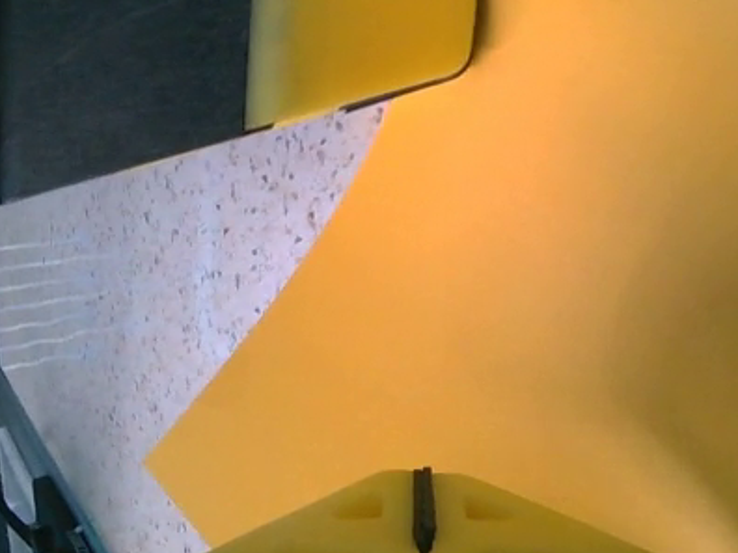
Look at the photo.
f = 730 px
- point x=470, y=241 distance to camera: 12.4 centimetres
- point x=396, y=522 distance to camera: 7.7 centimetres
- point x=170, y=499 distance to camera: 28.8 centimetres
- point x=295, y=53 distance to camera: 9.3 centimetres
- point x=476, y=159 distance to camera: 12.0 centimetres
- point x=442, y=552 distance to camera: 7.0 centimetres
